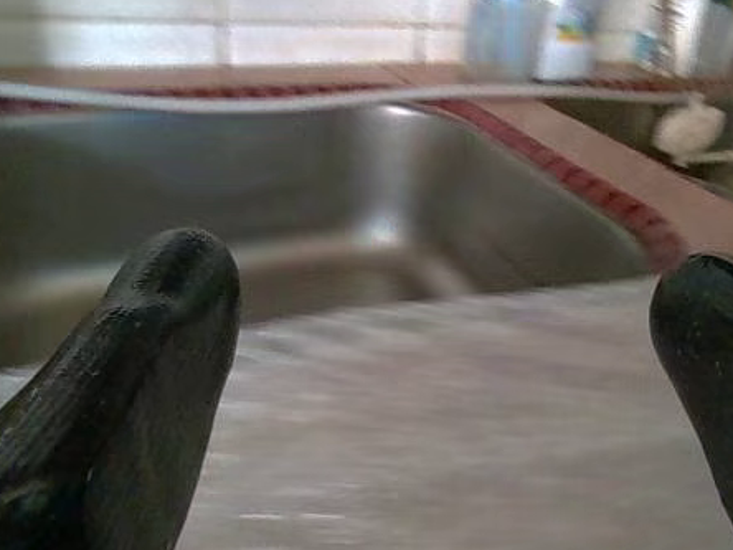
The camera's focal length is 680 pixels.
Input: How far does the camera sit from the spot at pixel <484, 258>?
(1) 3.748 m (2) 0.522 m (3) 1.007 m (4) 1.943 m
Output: 2
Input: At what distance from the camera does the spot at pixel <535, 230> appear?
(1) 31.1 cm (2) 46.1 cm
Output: 2
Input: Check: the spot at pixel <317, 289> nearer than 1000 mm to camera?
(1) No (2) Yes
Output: 2
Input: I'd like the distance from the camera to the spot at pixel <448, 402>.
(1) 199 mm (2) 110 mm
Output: 1
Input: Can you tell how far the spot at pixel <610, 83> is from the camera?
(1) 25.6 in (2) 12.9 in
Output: 1
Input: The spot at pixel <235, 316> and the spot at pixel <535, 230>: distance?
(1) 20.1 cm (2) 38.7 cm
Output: 2
